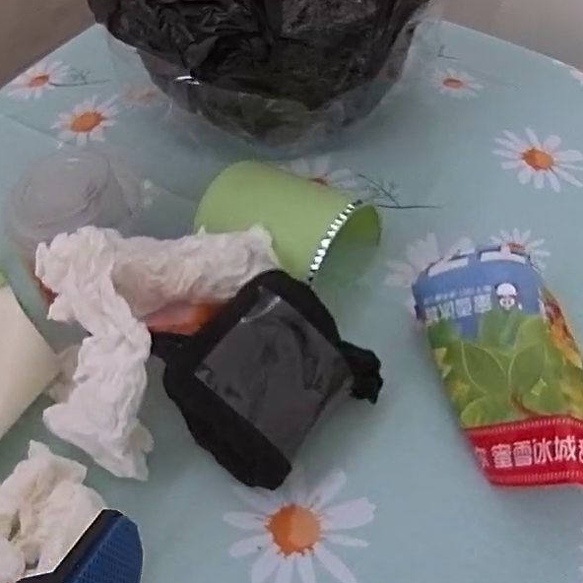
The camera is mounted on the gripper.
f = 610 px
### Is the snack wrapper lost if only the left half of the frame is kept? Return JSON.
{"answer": "yes"}

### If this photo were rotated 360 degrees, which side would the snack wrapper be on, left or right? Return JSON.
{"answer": "right"}

